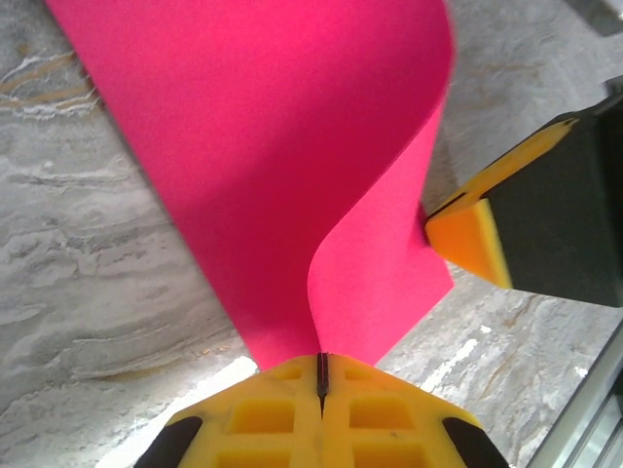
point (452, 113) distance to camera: 17.6 centimetres
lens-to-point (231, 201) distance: 12.2 centimetres
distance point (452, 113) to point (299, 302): 11.3 centimetres
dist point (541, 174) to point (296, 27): 9.5 centimetres
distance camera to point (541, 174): 11.7 centimetres
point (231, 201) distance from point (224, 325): 4.0 centimetres
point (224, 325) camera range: 12.3 centimetres
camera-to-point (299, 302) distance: 13.7 centimetres
